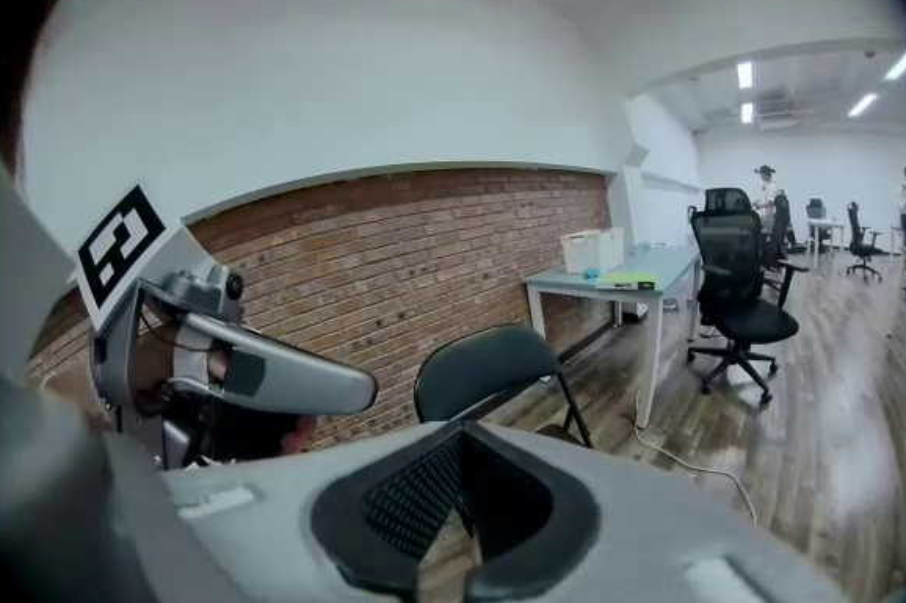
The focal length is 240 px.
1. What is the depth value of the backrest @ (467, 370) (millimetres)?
622
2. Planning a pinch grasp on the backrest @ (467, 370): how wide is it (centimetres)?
17.5
